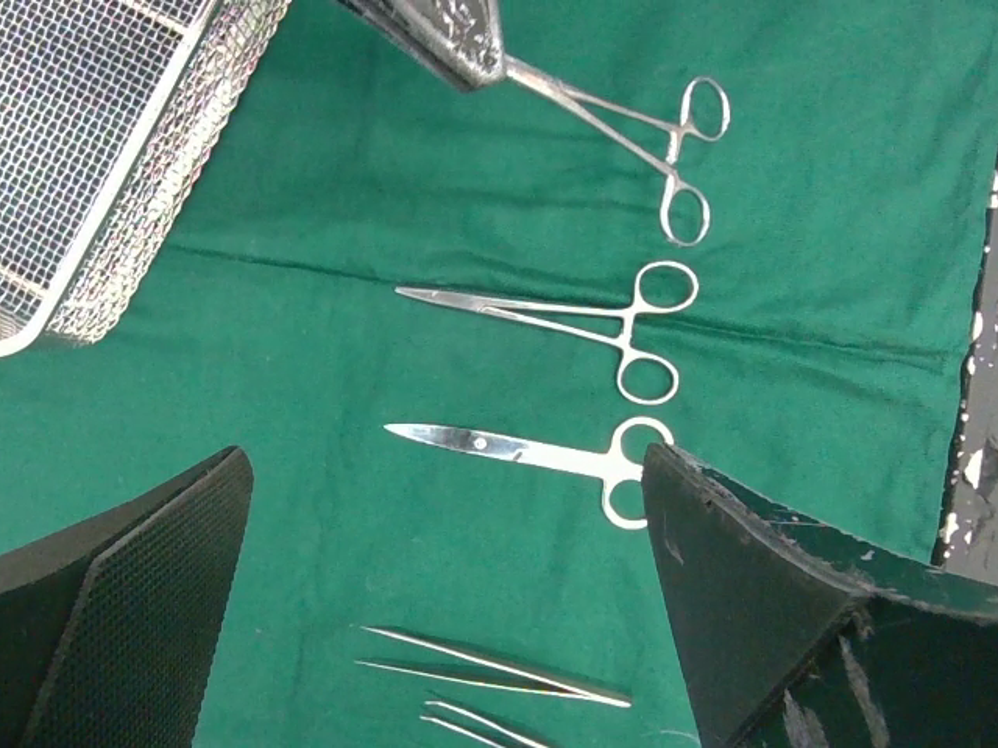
[request] For the scissors at (501, 307), what's the left/right correction for the gripper?
[reply] 2.6 centimeters right
[request] tcp to the tweezers at (529, 681) along the approach axis, how far
[reply] 1.3 centimeters
[request] From where this photo was taken, how far away is the scissors at (501, 307)?
[reply] 32.6 centimeters
[request] Left of the end effector or right of it, where's the tweezers at (529, 681)?
[reply] right
